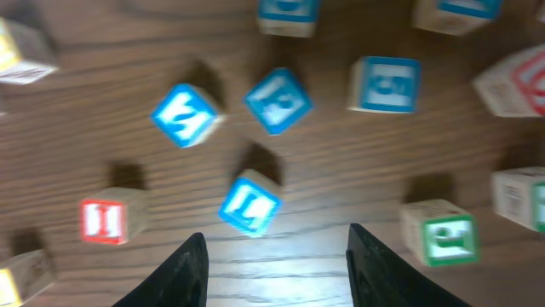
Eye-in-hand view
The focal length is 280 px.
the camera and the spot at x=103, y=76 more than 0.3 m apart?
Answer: no
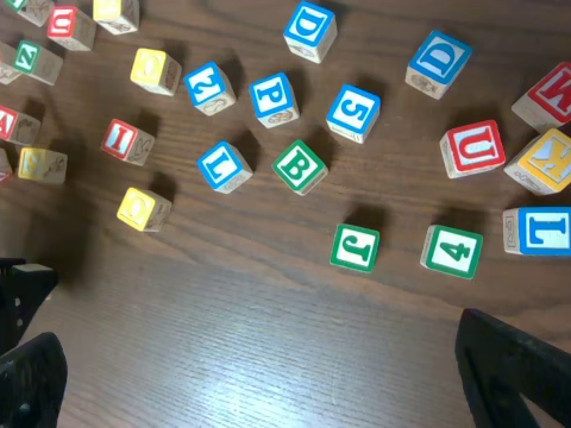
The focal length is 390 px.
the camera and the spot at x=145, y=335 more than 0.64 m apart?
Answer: no
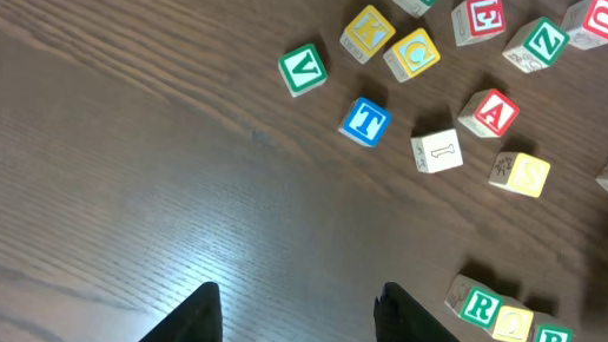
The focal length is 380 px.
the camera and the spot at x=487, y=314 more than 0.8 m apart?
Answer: no
